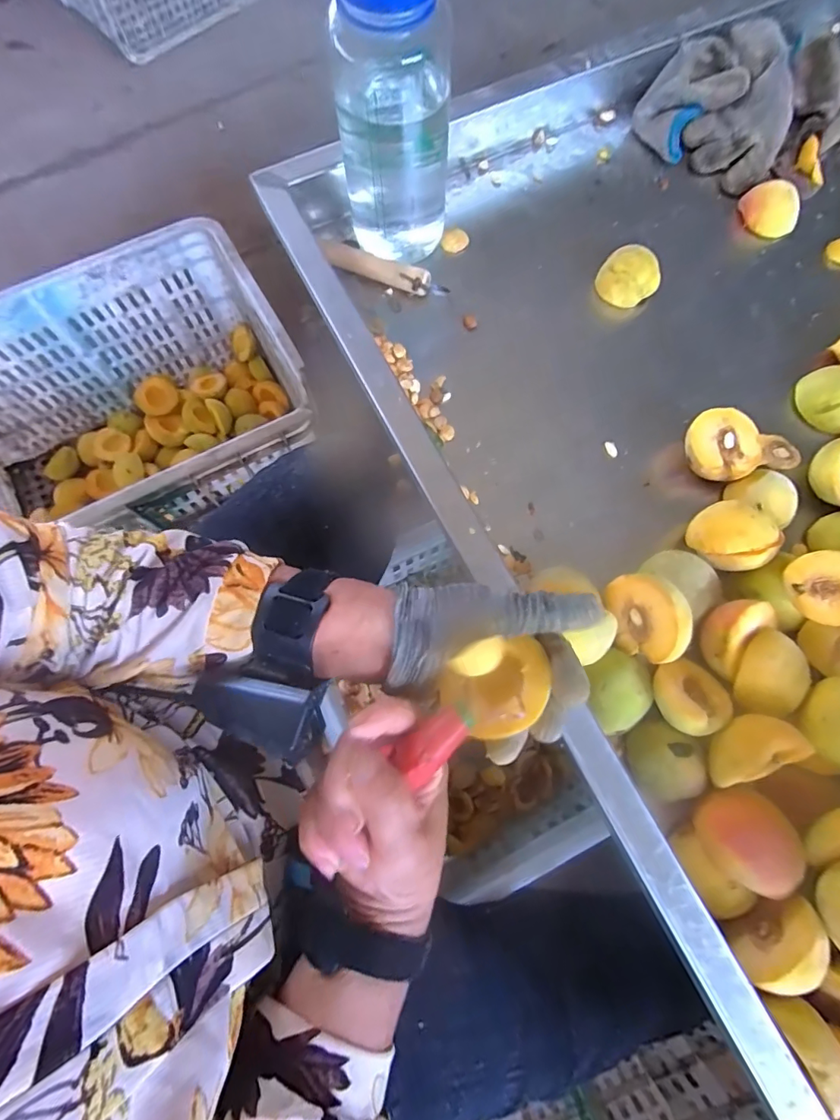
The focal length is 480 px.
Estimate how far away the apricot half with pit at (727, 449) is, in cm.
42.5
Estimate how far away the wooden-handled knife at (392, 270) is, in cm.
46.9
